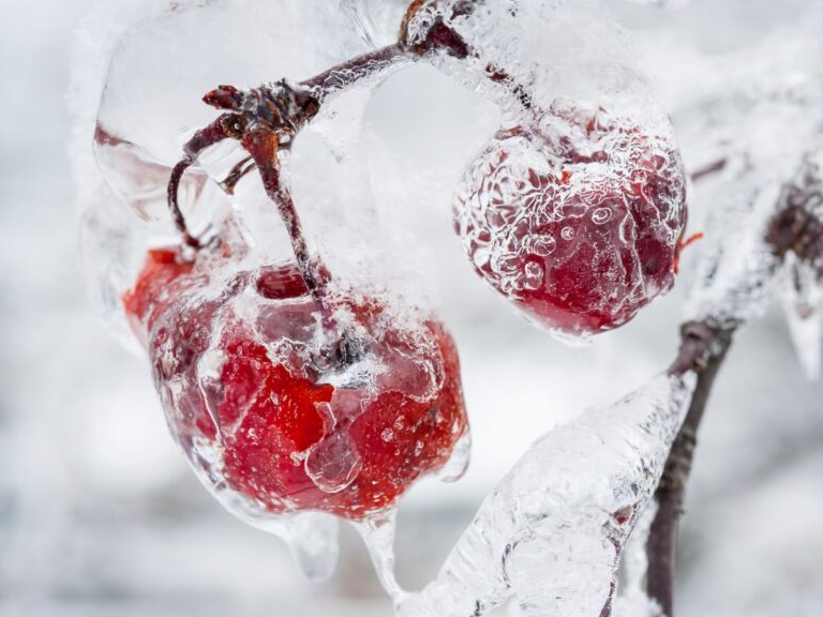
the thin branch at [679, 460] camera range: 0.083 meters
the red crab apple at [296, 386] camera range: 0.070 meters
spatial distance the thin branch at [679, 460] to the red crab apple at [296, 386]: 0.028 meters
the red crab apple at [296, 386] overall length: 0.021 meters
